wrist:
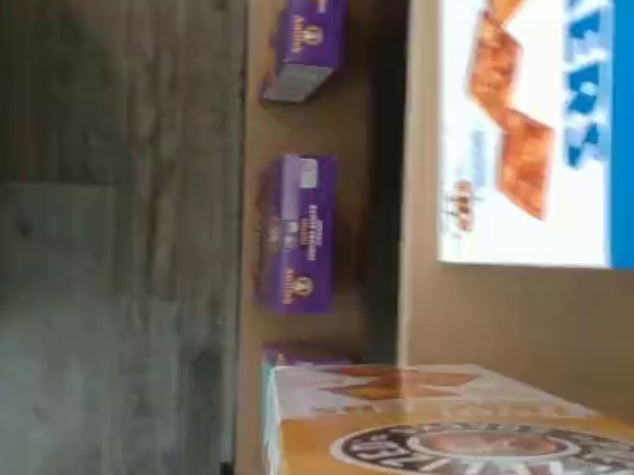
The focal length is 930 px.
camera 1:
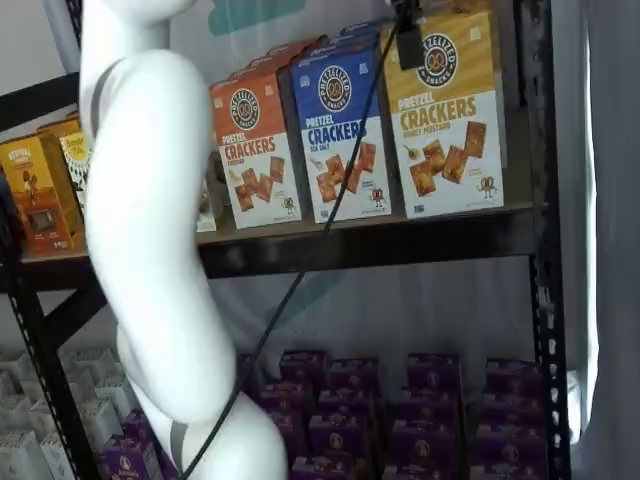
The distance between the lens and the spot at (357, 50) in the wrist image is 1038 millimetres.
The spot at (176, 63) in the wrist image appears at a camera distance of 1070 millimetres.
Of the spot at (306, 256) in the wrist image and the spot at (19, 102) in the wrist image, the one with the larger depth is the spot at (19, 102) in the wrist image.
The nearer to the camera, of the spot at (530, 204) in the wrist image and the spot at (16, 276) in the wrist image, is the spot at (530, 204) in the wrist image.
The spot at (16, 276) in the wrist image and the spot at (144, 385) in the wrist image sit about 185 millimetres from each other.
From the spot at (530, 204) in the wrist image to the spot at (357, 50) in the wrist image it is 787 millimetres.
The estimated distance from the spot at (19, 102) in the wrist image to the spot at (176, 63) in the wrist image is 178 millimetres.
